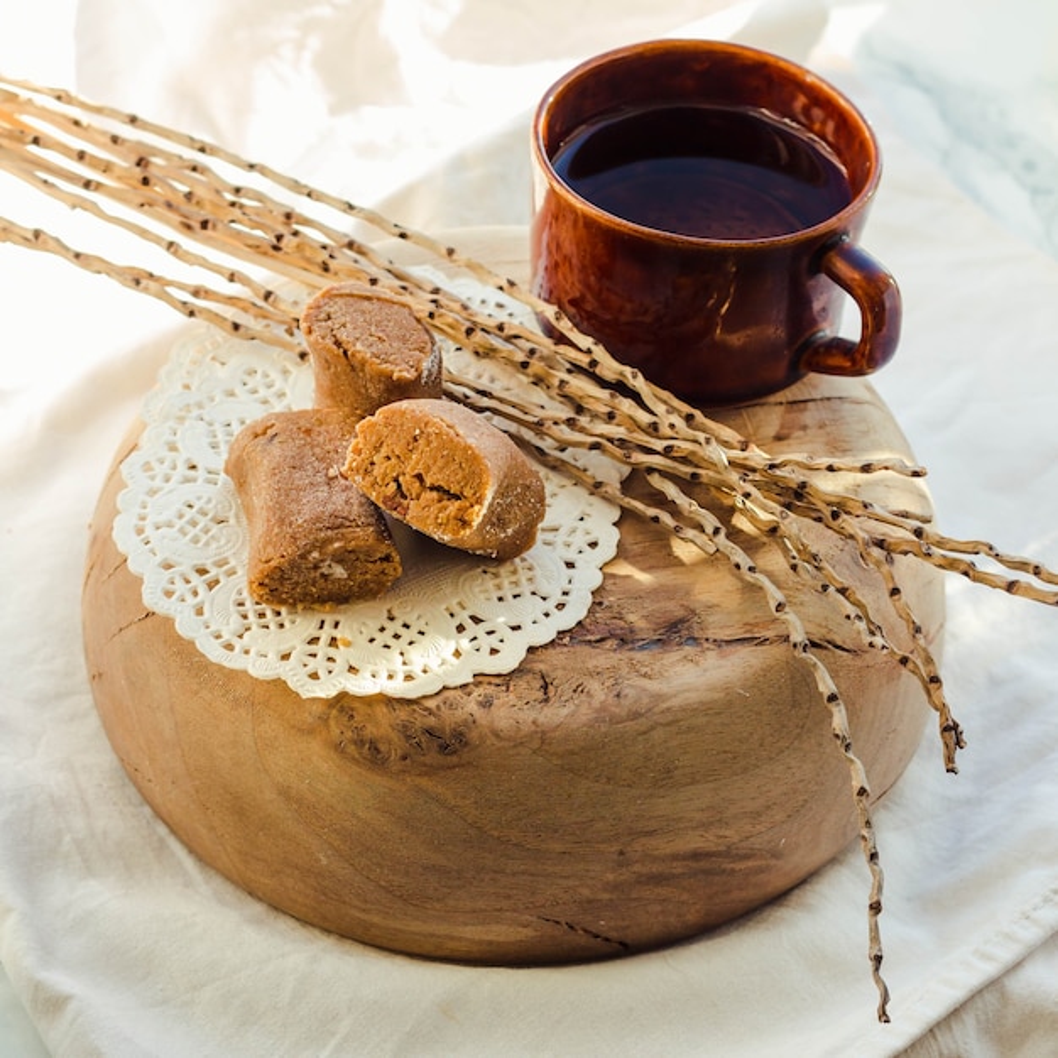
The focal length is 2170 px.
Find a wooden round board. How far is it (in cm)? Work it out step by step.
Position in the image: (550, 744)
Edge pixels: (151, 805), (935, 649)
Apparent size = sqrt((935 - 151)^2 + (805 - 649)^2) = 799 px
Real size ≈ 18.2 cm
Depth = focal length * real size / apparent size = 2170 * 18.2 / 799 = 49.4 cm
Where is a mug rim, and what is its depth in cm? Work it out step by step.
Position in the image: (717, 48)
Edge pixels: (534, 112), (879, 166)
Apparent size = sqrt((879 - 534)^2 + (166 - 112)^2) = 349 px
Real size ≈ 8.7 cm
Depth = focal length * real size / apparent size = 2170 * 8.7 / 349 = 54.1 cm
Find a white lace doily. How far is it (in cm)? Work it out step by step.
Position in the image: (367, 634)
Edge pixels: (124, 472), (570, 624)
Apparent size = sqrt((570 - 124)^2 + (624 - 472)^2) = 471 px
Real size ≈ 11.0 cm
Depth = focal length * real size / apparent size = 2170 * 11.0 / 471 = 50.7 cm
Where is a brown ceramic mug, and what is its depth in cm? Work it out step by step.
Position in the image: (710, 217)
Edge pixels: (561, 78), (869, 372)
Apparent size = sqrt((869 - 561)^2 + (372 - 78)^2) = 426 px
Real size ≈ 10.7 cm
Depth = focal length * real size / apparent size = 2170 * 10.7 / 426 = 54.5 cm
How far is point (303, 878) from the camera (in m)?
0.501
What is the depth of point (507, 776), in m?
0.483
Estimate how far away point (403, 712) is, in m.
0.484
